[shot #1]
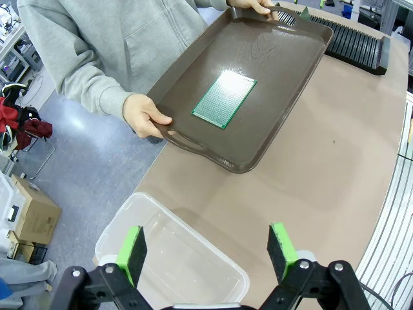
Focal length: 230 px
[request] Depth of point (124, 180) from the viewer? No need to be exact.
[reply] approximately 1.6 metres
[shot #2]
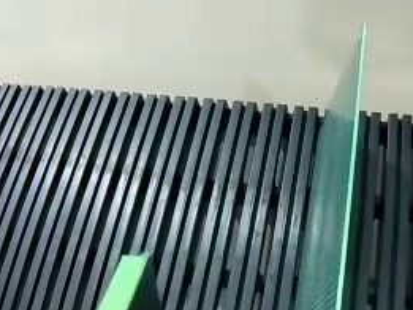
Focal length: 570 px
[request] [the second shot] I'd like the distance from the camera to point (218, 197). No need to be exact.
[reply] approximately 0.3 metres
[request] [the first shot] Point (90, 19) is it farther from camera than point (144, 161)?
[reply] no
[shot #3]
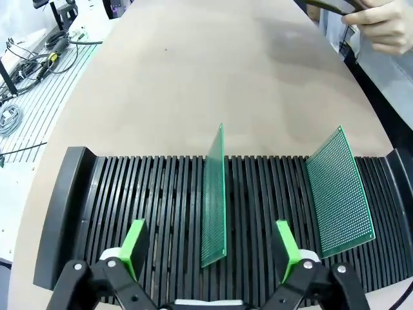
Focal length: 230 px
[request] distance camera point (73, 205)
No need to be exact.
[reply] approximately 0.2 metres
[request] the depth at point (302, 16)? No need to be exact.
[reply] approximately 0.6 metres
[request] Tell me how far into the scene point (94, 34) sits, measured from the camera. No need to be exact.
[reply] approximately 0.8 metres
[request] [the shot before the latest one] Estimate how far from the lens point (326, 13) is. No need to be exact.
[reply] approximately 0.3 metres
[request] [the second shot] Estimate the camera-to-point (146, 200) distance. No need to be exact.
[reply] approximately 0.3 metres
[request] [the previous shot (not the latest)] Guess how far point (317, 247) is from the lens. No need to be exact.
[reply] approximately 0.2 metres
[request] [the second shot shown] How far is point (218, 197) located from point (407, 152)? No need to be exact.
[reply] approximately 0.1 metres
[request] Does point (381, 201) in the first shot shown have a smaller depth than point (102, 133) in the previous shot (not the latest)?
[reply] no
